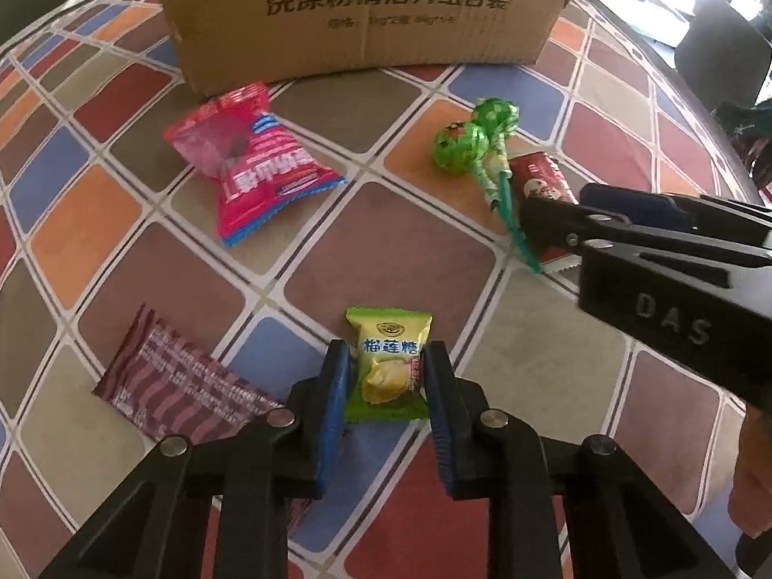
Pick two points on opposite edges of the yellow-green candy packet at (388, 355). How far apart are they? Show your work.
Real size ≈ 3.9 cm
Opposite edges: (388, 419), (389, 308)
Apparent size = √((389 − 388)² + (419 − 308)²) = 111 px
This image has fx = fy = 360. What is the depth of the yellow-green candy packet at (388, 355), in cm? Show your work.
Distance from the camera = focal length × real size ÷ apparent size = 360 × 3.9 ÷ 111 = 12.6 cm
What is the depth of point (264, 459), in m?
0.062
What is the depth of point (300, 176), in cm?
14.1
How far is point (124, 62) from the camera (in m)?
0.200
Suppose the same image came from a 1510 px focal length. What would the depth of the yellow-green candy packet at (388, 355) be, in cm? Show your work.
Distance from the camera = focal length × real size ÷ apparent size = 1510 × 3.9 ÷ 111 = 53.1 cm
